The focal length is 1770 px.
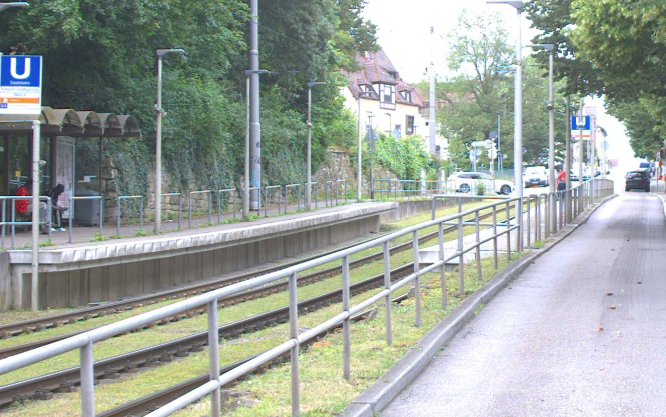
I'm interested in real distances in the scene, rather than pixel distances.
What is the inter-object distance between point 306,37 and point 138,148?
52.6ft

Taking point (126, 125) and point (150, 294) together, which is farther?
point (126, 125)

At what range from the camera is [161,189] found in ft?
156

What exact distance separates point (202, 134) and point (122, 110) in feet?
7.73

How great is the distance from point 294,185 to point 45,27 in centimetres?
2572

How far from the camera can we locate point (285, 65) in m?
61.8

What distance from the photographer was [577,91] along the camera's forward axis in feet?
152

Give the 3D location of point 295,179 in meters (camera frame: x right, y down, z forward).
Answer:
(-1.35, -1.02, 64.00)

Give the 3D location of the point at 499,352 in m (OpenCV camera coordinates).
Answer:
(1.47, 1.26, 15.52)

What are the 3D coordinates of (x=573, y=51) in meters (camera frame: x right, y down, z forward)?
(6.35, -4.12, 46.45)

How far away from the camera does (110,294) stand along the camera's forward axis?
34.0m

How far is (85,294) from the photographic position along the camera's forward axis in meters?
32.4

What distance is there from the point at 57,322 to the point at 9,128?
944cm

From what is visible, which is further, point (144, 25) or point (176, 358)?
point (144, 25)

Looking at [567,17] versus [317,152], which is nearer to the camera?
[567,17]

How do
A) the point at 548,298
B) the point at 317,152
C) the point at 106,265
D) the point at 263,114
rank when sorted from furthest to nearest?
the point at 317,152 → the point at 263,114 → the point at 106,265 → the point at 548,298

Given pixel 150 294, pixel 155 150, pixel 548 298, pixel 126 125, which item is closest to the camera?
pixel 548 298

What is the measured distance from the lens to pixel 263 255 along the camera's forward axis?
46.4 meters

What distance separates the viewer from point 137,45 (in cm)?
4249

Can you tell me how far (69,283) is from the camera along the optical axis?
31567mm

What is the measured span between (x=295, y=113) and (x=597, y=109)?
42.2 feet

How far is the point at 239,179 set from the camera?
5607 centimetres

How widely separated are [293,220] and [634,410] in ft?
141
